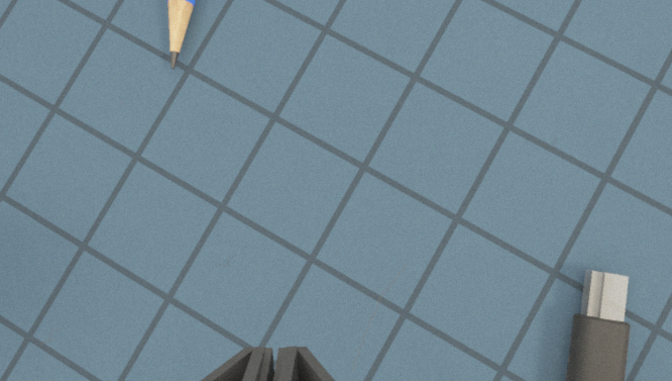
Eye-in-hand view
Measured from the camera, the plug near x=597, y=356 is 17.5 centimetres away.
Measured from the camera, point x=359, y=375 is 19.4 centimetres away.
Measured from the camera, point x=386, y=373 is 19.4 centimetres away.
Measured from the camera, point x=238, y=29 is 21.2 centimetres away.
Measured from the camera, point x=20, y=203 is 21.4 centimetres away.
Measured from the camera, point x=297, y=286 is 20.0 centimetres away.
